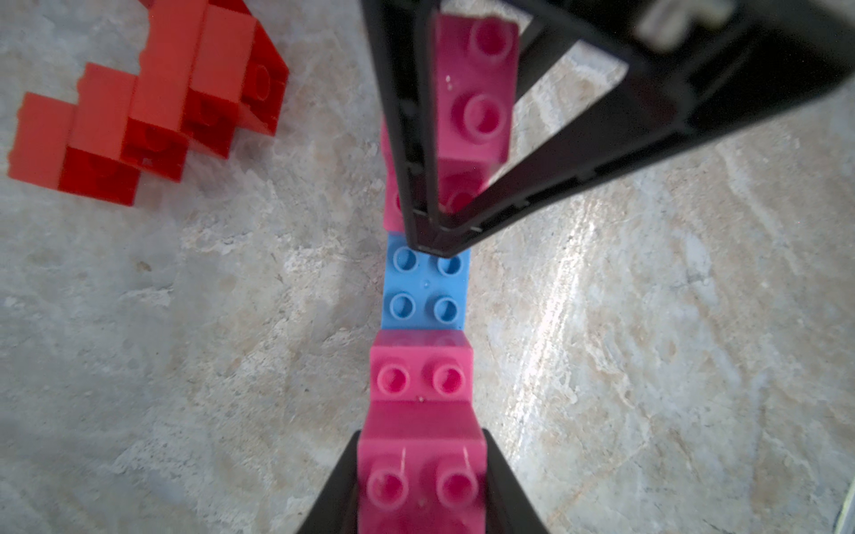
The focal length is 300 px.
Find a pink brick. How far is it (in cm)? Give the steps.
Location: (423, 446)
Endpoints: (357, 467), (486, 467)
Apparent size = 486 − 357 = 129 px
Real size ≈ 3.1 cm
Distance = focal length × real size / apparent size = 300 × 3.1 / 129 = 7.2 cm
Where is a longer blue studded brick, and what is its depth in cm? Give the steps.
Location: (425, 282)
Endpoints: (384, 280), (467, 287)
Apparent size = √((467 − 384)² + (287 − 280)²) = 83 px
Real size ≈ 3.0 cm
Distance = focal length × real size / apparent size = 300 × 3.0 / 83 = 10.8 cm
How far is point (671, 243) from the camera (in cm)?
15.4
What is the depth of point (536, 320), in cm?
15.2
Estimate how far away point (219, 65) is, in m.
0.11
